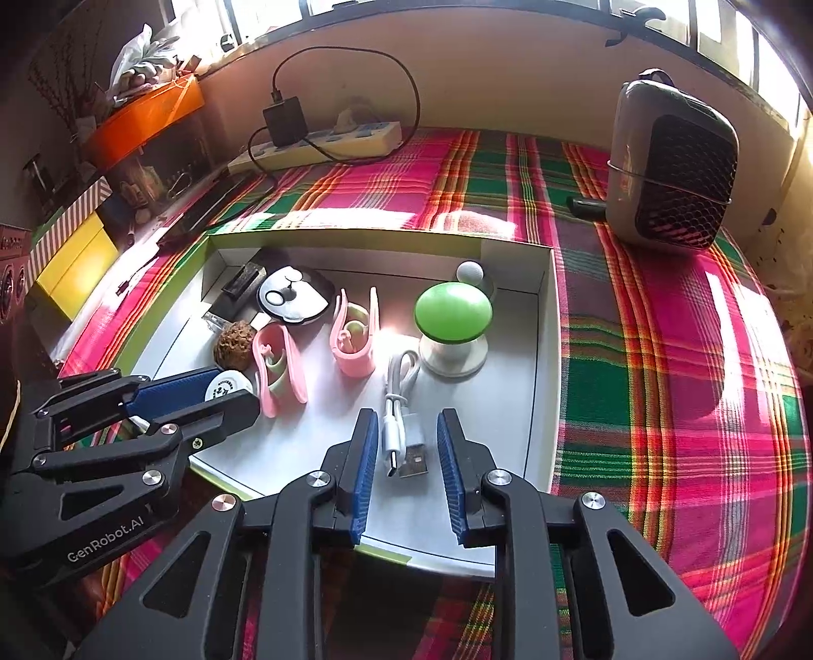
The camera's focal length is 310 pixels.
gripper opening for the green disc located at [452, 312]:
3 cm
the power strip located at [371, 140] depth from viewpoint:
31 cm
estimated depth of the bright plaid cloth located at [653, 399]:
12 cm
